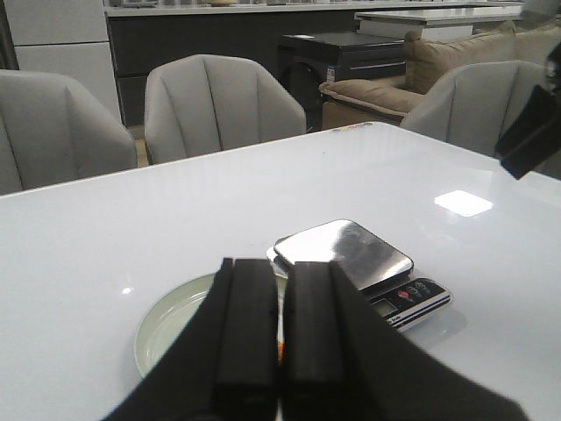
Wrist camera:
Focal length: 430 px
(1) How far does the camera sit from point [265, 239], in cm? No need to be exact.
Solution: Looks like 65 centimetres.
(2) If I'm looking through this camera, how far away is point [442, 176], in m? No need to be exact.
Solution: It's about 0.87 metres away.
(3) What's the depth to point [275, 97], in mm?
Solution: Close to 1290 millimetres.
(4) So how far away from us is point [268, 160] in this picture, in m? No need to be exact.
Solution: It's about 0.95 metres away.
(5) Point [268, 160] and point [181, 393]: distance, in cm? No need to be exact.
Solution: approx 89 centimetres
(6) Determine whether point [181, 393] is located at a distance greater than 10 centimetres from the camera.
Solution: no
